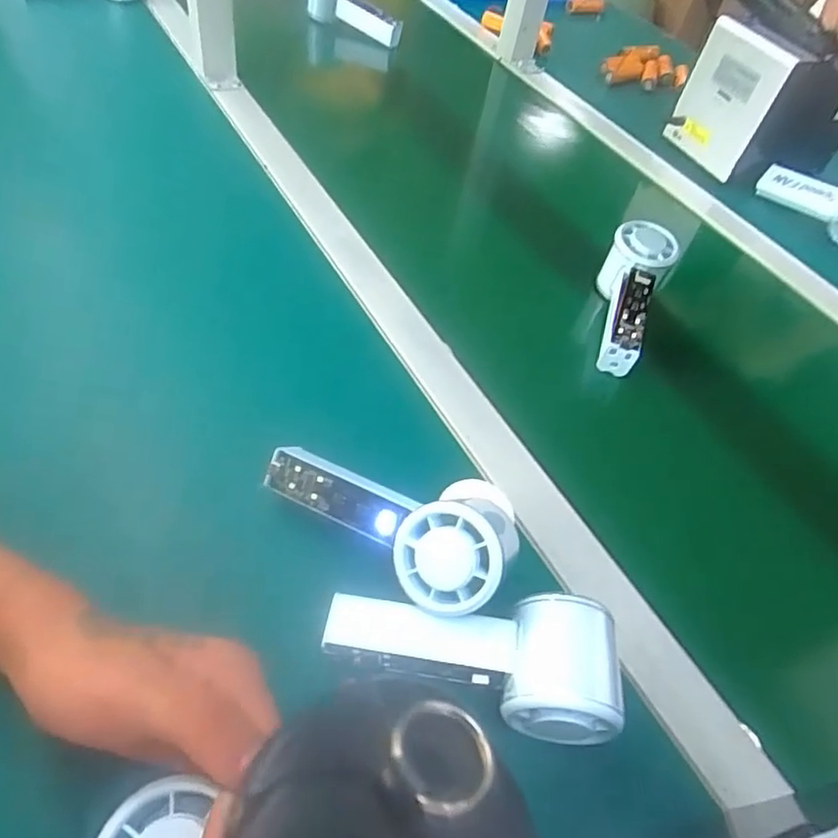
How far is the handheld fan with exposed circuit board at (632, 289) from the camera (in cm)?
54.1
